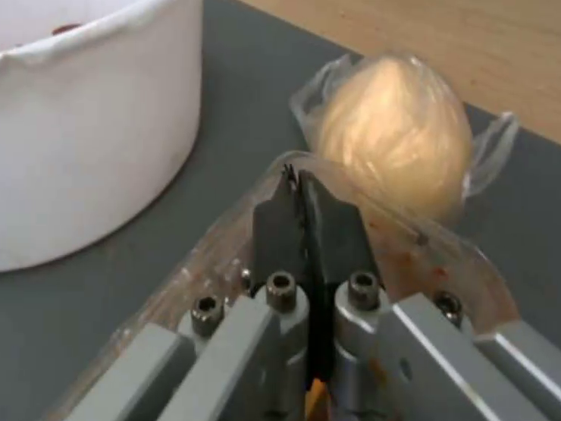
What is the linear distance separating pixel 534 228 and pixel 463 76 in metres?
0.136

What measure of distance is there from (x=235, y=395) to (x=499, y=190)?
20.5cm

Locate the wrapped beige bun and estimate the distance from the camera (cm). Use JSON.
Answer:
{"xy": [395, 133], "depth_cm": 17.1}

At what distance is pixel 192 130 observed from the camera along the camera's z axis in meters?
0.237

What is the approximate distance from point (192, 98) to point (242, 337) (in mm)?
171

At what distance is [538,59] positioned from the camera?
0.313 meters

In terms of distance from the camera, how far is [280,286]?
96 millimetres

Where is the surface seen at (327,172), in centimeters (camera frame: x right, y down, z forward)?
(2.2, -1.4, 17.7)

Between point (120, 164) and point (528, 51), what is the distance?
1.095 feet

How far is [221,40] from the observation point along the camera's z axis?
13.59 inches

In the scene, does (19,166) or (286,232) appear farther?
(19,166)

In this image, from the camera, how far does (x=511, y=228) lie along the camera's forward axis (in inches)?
7.97

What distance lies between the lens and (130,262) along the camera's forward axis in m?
0.200

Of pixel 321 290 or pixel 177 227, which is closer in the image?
pixel 321 290

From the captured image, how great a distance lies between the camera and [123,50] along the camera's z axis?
15.6cm

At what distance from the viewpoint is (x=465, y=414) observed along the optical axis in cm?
6.3

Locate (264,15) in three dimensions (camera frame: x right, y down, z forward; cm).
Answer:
(-1.7, -15.1, 37.7)

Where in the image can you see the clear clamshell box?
(206,278)

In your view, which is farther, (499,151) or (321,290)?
(499,151)
